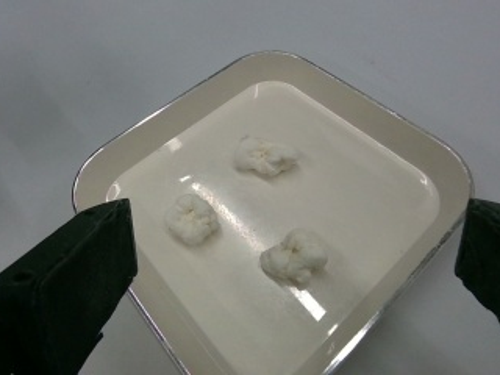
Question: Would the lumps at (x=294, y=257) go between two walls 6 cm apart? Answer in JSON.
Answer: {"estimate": true}

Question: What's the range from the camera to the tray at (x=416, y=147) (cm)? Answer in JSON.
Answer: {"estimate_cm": 17}

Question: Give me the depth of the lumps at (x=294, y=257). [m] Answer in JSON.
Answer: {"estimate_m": 0.14}

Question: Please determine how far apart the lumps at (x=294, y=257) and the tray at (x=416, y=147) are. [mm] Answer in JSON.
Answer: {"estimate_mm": 86}

